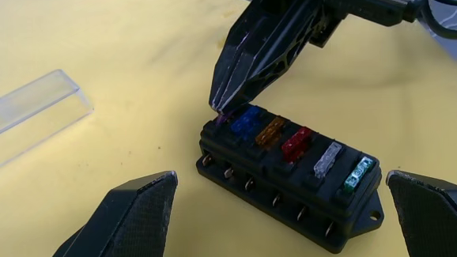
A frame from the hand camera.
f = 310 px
### Trimming the picture from its left side, which would disappear sooner: the red fuse seen at (296, 145) or the green fuse seen at (366, 163)?
The red fuse

### Suppose a calibration error shifted a marker from the blue fuse seen at (243, 127) to the green fuse seen at (366, 163). In which direction is the shift, right or left?
Right

### If this photo were printed on thin paper, held up to a light and viewed from the back, on which side would the fuse box seen at (311, 181) be: left or right?
Left

### Reading the photo left to right like a line of English text, do you come to the fuse box seen at (311, 181) before or after the photo's centre?
After

